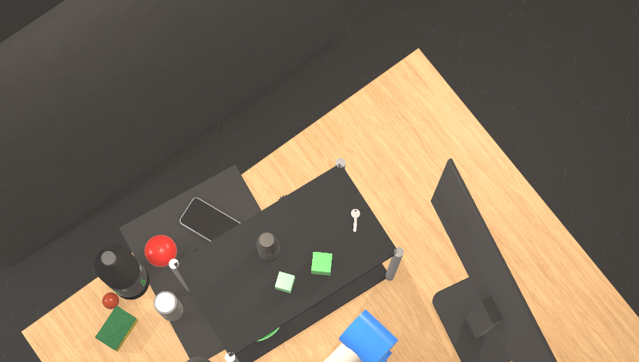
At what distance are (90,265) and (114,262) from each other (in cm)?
98.4

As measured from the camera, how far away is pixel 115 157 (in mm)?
3176

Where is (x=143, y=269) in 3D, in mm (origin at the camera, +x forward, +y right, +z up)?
(2647, -410, -206)

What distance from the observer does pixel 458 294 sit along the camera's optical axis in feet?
8.899

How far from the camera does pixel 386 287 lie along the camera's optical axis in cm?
272.6

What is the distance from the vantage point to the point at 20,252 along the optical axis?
333.0cm

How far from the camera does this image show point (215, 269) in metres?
2.419

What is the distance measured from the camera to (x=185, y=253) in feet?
8.936

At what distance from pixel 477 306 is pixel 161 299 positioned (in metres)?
0.710

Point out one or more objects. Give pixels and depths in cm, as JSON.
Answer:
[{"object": "cube", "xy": [321, 263], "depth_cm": 238.2}, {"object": "phone", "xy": [206, 219], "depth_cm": 275.5}]

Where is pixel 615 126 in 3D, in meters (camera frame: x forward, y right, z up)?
(3.494, 0.909, 0.168)

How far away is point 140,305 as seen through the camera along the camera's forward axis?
271.4 centimetres

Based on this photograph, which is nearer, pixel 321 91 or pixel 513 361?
pixel 513 361

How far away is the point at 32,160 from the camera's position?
280.8 centimetres

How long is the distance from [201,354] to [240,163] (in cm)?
90.7

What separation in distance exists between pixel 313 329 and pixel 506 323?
1.638 feet

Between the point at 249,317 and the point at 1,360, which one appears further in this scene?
the point at 1,360

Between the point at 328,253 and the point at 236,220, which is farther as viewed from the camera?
the point at 236,220
